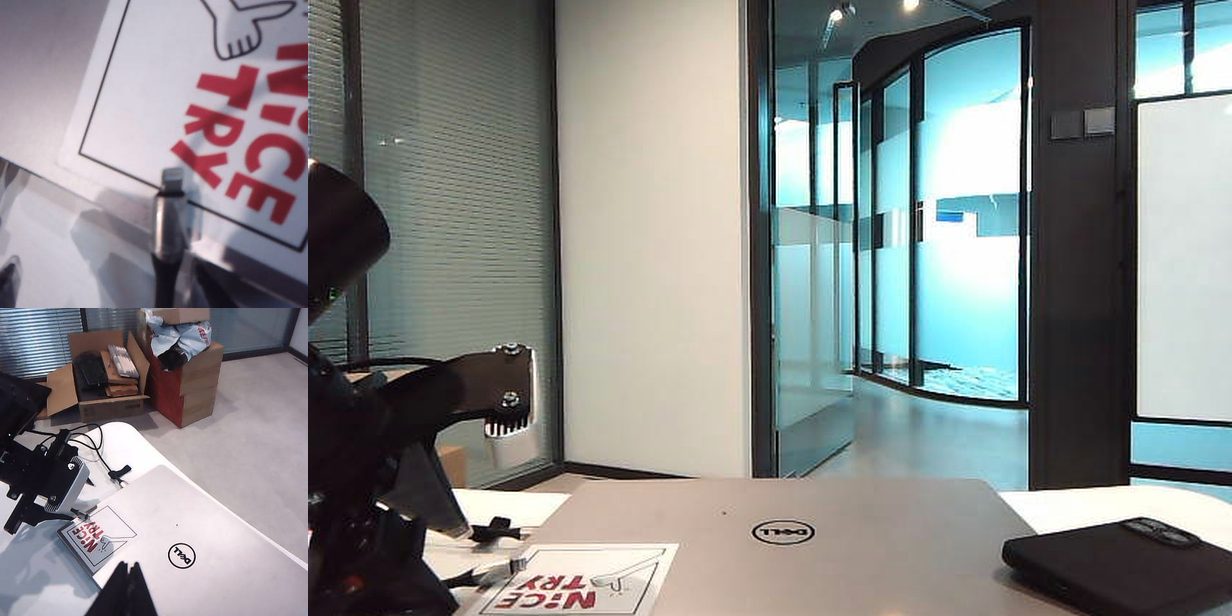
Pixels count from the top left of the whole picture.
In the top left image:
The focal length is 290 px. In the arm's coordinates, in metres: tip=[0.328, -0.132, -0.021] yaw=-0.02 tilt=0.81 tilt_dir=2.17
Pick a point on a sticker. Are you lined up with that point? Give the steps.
Sticker: at (201, 96)
Where the gripper would land if lowered vertically: (138, 257)
Offset right in the image ≈ 0.032 m
Offset up in the image ≈ 0.056 m
Image right, in the arm's axes = (cos(yaw), sin(yaw)) = (cos(-0.02), sin(-0.02)) = (1.000, -0.020)
Image up, in the arm's axes = (-sin(yaw), cos(yaw)) = (0.020, 1.000)
Move = offset right × image right + offset up × image up = 0.032 × (1.000, -0.020) + 0.056 × (0.020, 1.000) = (0.033, 0.055) m
Goal = tip + move = (0.328, -0.132) + (0.033, 0.055) = (0.361, -0.077) m
Distance to move = √(0.033² + 0.055²) = 0.064 m
Lined up (within 0.02 m)? 0.064 ≥ 0.02, so no
